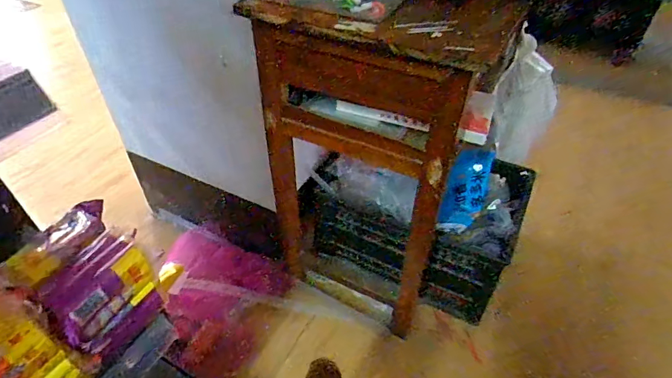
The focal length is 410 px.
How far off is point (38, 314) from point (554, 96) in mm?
1006

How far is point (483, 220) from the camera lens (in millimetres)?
1011

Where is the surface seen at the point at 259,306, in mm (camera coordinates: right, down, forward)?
(-204, 314, 1099)

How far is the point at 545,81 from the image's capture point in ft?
2.999

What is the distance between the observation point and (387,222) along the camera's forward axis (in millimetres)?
1015

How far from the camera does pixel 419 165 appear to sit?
68.4 centimetres

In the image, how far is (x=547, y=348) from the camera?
2.775 ft

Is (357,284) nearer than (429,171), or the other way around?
(429,171)

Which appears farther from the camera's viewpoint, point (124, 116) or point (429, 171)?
point (124, 116)

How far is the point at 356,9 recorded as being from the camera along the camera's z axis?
1.875ft

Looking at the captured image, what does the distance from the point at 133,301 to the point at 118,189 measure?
1.149m

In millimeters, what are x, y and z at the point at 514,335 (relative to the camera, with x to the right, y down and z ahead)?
(395, 324, 910)

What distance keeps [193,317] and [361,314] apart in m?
0.433

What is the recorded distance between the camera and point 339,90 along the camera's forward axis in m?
0.688

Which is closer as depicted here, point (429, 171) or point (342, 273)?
point (429, 171)

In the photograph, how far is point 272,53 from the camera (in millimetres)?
669

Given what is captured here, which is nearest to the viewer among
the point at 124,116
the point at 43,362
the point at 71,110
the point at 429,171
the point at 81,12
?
the point at 43,362

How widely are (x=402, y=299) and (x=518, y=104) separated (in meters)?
0.565

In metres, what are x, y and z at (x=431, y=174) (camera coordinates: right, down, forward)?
(0.155, -0.024, 0.664)

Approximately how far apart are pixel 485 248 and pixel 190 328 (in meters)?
0.745

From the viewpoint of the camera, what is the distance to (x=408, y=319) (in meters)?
1.063

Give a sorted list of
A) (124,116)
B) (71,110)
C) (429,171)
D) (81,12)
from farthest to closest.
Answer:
1. (71,110)
2. (124,116)
3. (81,12)
4. (429,171)

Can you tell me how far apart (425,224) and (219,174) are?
569 millimetres
